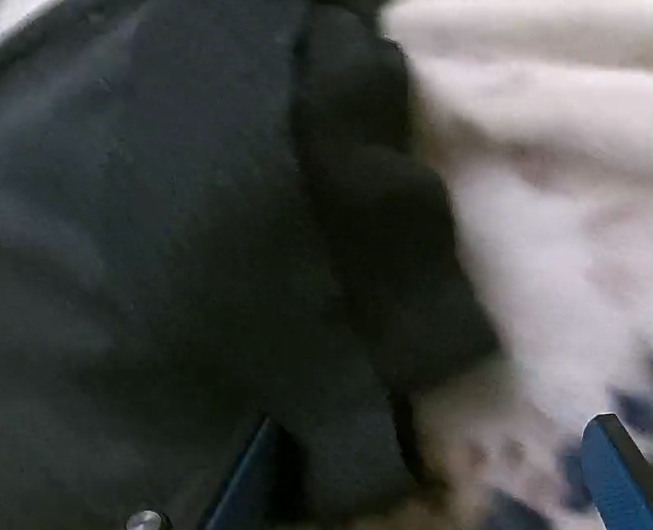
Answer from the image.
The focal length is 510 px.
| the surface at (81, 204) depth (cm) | 12.9 |
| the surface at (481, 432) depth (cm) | 10.6 |
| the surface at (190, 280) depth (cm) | 10.8 |
